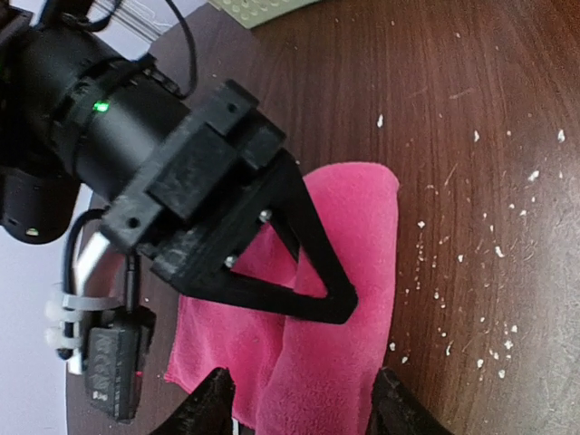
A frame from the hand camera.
Is the pink towel at (303, 375) less than 3 centimetres from the gripper's fingertips? Reply YES or NO.
Answer:
NO.
